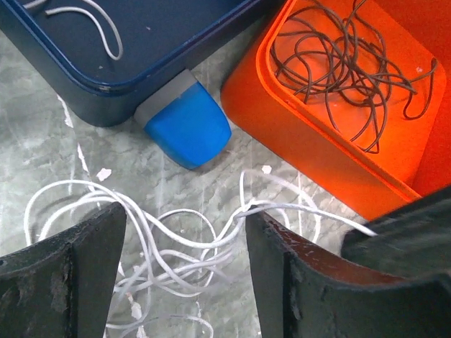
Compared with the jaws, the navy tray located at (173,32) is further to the left in the image.
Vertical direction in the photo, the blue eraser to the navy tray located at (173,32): up.
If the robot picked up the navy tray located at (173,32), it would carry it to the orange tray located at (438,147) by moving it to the right in the frame.
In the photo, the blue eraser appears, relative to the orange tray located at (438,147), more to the left.
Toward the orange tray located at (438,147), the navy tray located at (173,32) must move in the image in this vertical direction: down.
